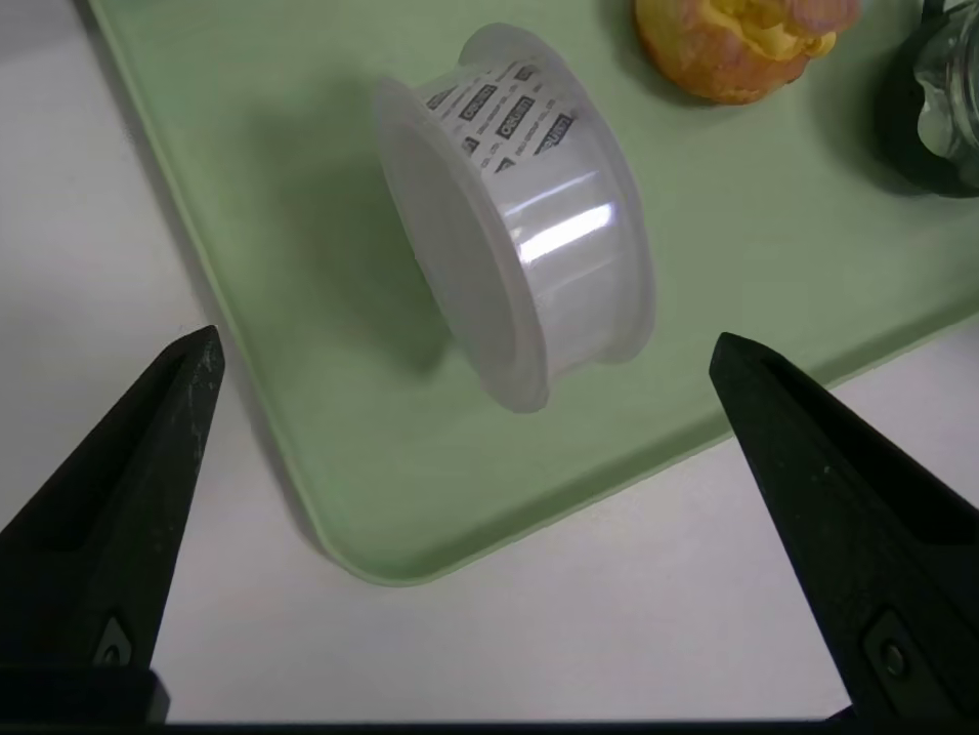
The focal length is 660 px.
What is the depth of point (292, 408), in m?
0.243
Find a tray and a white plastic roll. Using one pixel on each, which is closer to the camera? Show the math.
Tray: pixel (826, 264), depth: about 28.2 cm
White plastic roll: pixel (508, 174), depth: about 15.2 cm
Comparison: 15.2 < 28.2
Closer: white plastic roll
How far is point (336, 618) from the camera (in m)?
0.249
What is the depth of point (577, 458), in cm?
26.4
